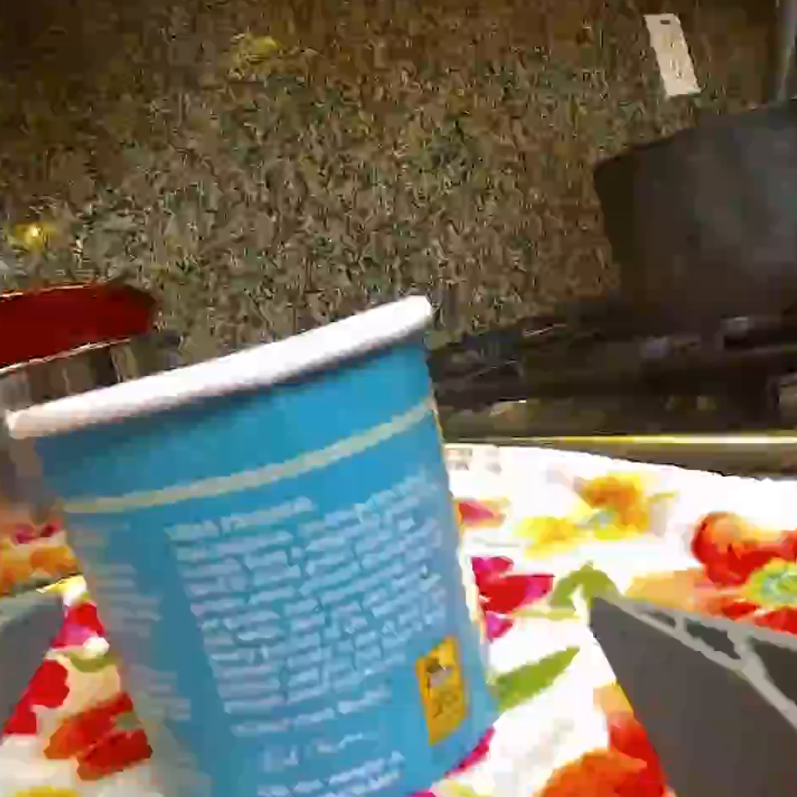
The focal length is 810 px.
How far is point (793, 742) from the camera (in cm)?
7.1
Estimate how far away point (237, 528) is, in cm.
12.8
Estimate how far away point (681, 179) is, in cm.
38.2
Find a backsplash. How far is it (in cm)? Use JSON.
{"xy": [305, 137], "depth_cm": 78.1}
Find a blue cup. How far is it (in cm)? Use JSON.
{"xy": [261, 523], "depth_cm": 12.8}
